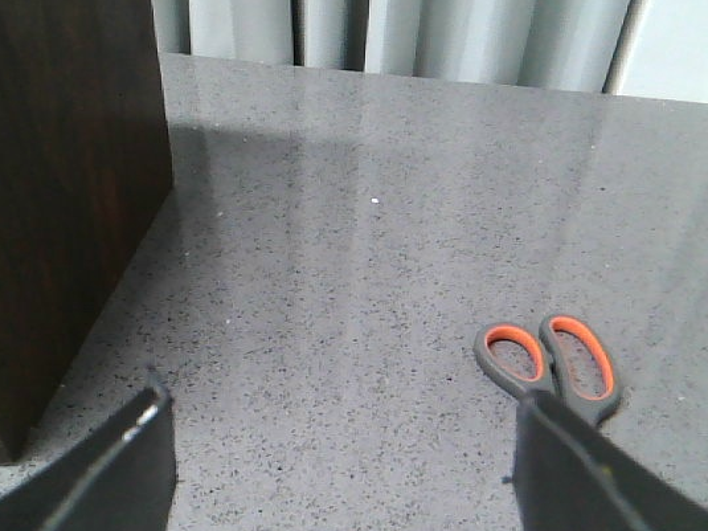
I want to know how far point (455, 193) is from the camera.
51.9 centimeters, roughly.
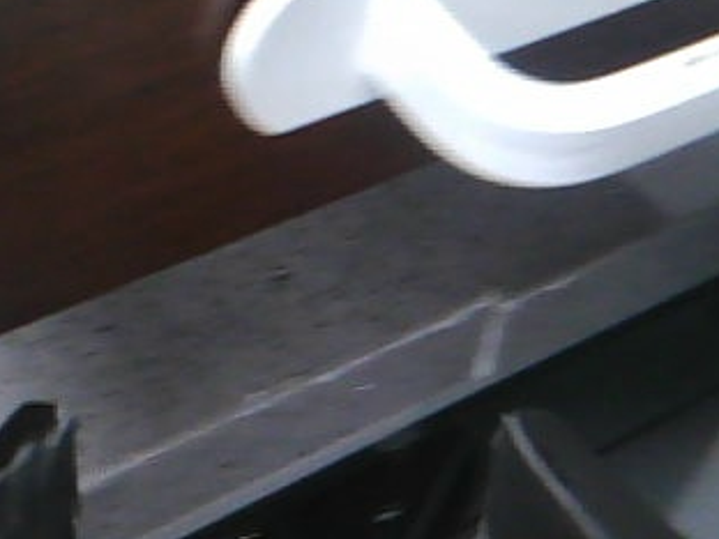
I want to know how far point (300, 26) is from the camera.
14.0 centimeters, roughly.
